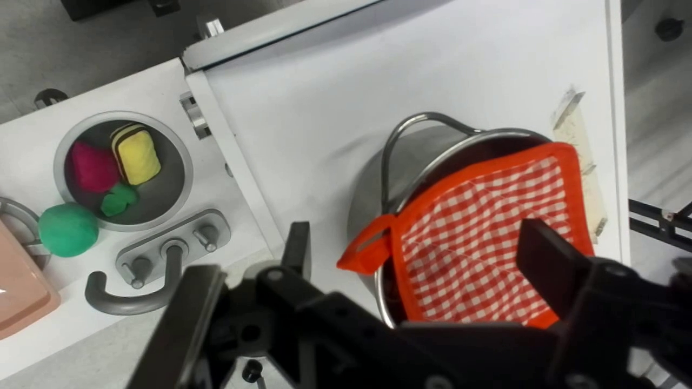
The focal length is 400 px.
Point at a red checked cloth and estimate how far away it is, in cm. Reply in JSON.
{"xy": [447, 241], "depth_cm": 18.8}
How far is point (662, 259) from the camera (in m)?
1.791
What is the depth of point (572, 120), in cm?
25.9
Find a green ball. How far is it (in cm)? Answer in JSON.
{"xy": [68, 225], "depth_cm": 48.4}
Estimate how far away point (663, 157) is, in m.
1.591
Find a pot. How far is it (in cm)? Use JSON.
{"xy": [450, 146], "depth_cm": 18.1}
